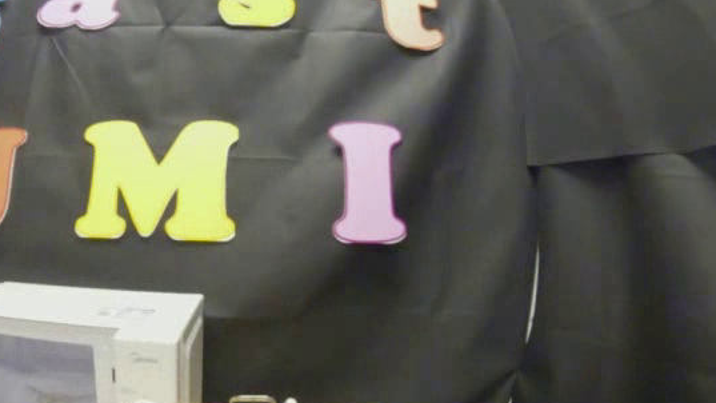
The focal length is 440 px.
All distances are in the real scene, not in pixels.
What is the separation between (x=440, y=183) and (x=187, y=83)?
65.4 cm

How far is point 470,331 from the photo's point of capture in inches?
39.46

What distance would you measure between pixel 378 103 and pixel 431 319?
0.589m

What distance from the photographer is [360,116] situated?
101.9cm

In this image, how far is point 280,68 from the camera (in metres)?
1.001

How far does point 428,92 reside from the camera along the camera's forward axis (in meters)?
1.048

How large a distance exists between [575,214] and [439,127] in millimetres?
399

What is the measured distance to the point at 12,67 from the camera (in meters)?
0.773

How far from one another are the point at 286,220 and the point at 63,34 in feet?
2.602

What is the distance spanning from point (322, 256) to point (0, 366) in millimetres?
686

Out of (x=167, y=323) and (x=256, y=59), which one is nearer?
(x=167, y=323)

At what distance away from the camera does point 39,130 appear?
0.791 meters

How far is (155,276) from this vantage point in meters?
0.838

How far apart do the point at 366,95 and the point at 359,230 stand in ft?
1.216

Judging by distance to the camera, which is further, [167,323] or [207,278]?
[207,278]

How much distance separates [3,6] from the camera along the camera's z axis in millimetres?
767

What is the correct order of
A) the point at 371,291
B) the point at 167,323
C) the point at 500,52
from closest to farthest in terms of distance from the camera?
the point at 167,323 < the point at 371,291 < the point at 500,52

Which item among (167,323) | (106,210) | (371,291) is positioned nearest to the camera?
(167,323)

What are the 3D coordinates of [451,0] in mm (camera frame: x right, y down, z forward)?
(325, -674, 1139)

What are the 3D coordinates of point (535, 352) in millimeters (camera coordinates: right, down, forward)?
(478, 393, 974)

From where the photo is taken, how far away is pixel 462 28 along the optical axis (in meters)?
1.104

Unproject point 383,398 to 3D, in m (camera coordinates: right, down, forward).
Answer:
(0.087, 0.520, 0.940)
